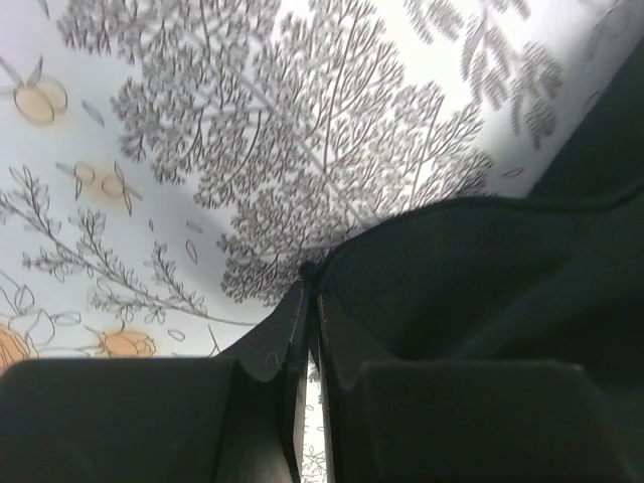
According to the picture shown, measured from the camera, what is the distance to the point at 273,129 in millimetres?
124

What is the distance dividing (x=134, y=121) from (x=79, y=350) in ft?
0.314

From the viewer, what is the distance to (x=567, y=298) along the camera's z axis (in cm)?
15.1

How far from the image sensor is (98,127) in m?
0.118

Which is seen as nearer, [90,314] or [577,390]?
[577,390]

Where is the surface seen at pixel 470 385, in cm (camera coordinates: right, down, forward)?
(1.3, 1.1, 3.2)

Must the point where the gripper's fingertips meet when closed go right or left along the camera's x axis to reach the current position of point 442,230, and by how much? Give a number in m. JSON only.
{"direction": "right", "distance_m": 0.047}

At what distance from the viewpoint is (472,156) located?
0.441 feet

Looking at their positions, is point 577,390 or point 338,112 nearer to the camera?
point 577,390

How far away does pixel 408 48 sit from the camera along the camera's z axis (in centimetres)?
11.7

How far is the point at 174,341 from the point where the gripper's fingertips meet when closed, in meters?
0.059

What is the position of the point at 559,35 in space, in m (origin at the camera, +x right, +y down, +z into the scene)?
(0.075, -0.064, 0.119)

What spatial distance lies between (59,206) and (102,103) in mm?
38

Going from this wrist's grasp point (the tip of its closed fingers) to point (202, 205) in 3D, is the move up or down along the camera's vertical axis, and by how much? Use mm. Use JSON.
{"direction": "up", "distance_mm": 31}

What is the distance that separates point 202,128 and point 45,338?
10.5cm

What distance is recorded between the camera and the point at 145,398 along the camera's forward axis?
1.24 inches

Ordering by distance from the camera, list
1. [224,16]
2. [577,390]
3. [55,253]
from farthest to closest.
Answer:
1. [55,253]
2. [224,16]
3. [577,390]

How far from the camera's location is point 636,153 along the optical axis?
126 millimetres

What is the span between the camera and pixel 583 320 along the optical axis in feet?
0.509

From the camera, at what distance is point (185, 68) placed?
0.372 ft

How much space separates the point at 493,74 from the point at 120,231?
132mm

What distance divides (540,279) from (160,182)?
5.55 inches

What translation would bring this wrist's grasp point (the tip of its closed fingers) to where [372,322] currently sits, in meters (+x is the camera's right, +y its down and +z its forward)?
(0.024, 0.012, 0.006)

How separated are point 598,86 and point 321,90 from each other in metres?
0.091

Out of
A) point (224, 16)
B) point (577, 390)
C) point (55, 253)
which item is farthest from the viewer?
point (55, 253)

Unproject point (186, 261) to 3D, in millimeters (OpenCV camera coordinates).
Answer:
(-46, 6, 142)

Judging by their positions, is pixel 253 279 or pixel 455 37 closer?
pixel 455 37
